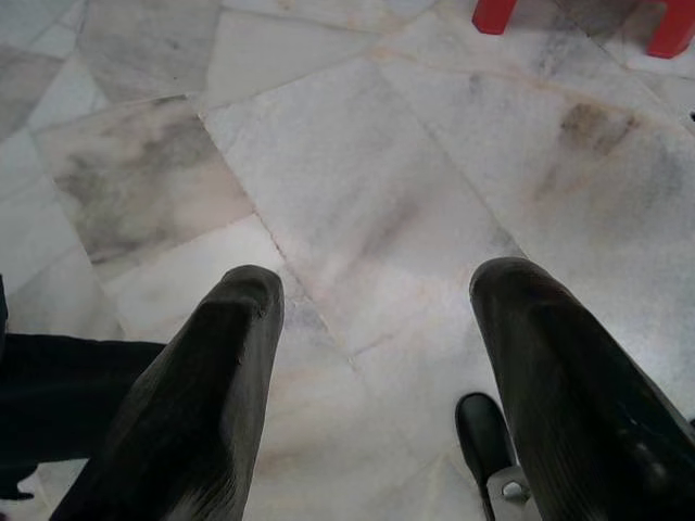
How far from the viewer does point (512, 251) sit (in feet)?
2.261

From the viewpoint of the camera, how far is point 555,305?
0.074 meters

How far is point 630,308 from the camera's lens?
0.648 m

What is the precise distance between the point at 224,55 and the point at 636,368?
0.936m

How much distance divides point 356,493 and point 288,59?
75.4 centimetres

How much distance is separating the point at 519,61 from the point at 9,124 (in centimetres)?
100.8

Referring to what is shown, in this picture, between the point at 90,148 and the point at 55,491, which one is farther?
the point at 90,148

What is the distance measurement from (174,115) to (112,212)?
21.6cm

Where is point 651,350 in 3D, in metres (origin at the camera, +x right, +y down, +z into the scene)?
(0.425, 0.127, 0.632)

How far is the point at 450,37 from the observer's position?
787 mm

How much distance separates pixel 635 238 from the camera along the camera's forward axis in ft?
2.199

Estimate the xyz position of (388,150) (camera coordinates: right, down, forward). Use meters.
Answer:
(0.058, -0.190, 0.754)

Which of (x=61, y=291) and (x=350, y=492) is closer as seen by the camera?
(x=350, y=492)

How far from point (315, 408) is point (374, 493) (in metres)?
0.147

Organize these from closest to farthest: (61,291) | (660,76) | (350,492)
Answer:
(350,492) → (660,76) → (61,291)

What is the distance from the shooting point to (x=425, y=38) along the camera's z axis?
0.793m

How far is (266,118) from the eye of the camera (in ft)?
2.632

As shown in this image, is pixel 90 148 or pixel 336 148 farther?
pixel 90 148

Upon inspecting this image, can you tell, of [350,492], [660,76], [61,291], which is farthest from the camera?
[61,291]

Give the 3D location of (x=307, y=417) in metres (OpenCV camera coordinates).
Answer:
(-0.072, 0.239, 0.675)

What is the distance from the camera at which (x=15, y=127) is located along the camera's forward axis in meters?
0.895

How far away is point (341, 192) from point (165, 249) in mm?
328

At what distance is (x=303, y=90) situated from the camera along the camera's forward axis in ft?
2.640
